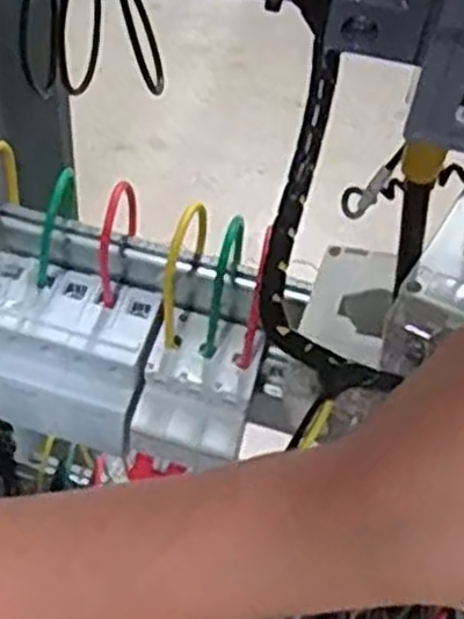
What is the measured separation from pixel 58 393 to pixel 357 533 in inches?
8.99

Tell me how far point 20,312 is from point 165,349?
0.248ft

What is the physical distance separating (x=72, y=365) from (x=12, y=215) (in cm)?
8.9

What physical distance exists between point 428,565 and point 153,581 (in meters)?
0.08

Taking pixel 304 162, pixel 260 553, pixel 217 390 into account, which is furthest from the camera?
pixel 217 390

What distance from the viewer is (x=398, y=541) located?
244mm

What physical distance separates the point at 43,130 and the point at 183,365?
0.23m

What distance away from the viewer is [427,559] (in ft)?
0.80

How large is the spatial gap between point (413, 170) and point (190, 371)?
17.2cm

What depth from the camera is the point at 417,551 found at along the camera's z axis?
244mm

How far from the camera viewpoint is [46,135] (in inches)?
22.57

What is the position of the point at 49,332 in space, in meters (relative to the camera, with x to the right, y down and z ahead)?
(-0.092, 0.011, 0.430)

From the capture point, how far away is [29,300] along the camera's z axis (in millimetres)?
434

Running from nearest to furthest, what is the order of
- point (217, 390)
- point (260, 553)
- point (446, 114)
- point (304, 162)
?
point (446, 114) → point (260, 553) → point (304, 162) → point (217, 390)

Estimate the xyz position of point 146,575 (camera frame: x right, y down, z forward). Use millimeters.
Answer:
(-25, 75, 256)

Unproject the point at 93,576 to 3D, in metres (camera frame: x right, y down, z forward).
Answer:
(-0.041, 0.078, 0.261)

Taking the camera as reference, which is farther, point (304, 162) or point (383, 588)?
point (304, 162)

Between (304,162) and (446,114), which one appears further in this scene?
(304,162)

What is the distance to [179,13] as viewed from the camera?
5.976 feet

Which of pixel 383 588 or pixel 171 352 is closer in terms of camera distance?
pixel 383 588

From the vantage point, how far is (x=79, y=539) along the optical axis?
0.27 meters

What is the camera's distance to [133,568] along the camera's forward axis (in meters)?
0.26

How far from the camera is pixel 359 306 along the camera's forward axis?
381 millimetres
